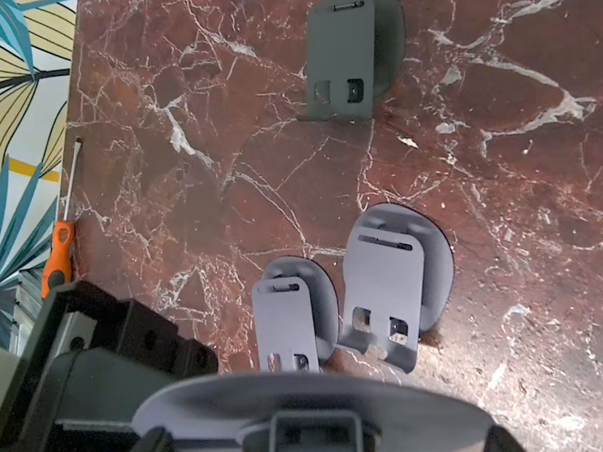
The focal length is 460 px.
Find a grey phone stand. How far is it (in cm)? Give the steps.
Pixel: (357, 18)
Opposite edges: (307, 48), (403, 51)
Size in the image = sqrt((403 - 307)**2 + (51 - 48)**2) = 96 px
Actual size ~ 7.1 cm
Distance = focal length * actual size / size in the image = 460 * 7.1 / 96 = 34.0 cm
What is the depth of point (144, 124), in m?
0.495
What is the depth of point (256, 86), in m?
0.401
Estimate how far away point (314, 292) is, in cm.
36.9
